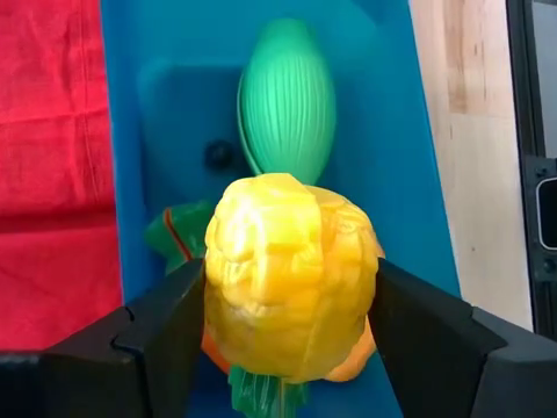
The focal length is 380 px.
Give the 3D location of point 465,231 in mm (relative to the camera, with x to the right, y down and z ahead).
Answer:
(115, 14, 237)

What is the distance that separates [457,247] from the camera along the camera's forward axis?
9.20 inches

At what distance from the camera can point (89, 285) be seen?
6.82 inches

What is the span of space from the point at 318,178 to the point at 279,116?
0.034 m

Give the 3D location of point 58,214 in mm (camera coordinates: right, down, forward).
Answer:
(-104, 2, 171)

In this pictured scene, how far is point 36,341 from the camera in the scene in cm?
16.2

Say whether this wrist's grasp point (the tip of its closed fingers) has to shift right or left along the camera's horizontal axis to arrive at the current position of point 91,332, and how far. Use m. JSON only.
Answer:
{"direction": "left", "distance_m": 0.036}

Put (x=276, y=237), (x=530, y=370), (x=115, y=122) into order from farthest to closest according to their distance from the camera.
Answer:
(x=115, y=122), (x=276, y=237), (x=530, y=370)

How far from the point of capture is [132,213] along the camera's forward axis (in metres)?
0.144

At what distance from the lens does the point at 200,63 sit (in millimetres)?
203

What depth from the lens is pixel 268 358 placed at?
0.091 metres

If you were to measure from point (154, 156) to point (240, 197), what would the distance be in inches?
4.61

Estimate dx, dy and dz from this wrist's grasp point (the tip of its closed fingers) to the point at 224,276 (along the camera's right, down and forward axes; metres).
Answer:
(-0.017, -0.004, -0.021)

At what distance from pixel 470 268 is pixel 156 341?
219 millimetres

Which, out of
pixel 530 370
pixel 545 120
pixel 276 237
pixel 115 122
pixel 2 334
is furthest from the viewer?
pixel 545 120

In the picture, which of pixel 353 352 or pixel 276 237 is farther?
pixel 353 352

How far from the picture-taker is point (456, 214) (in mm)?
237

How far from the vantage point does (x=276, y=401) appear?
100mm

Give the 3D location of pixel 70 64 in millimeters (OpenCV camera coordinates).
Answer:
(-107, -75, 187)

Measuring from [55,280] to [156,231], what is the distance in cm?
5.9

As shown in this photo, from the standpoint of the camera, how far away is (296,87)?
170mm

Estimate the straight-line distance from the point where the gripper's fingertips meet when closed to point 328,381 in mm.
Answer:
84

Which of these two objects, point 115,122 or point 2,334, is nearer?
point 115,122

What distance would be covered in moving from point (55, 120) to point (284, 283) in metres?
0.157

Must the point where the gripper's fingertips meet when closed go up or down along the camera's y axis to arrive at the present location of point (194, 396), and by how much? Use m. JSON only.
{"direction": "down", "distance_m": 0.057}

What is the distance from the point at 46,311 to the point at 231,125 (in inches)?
5.08

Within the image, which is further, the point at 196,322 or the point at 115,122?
the point at 115,122
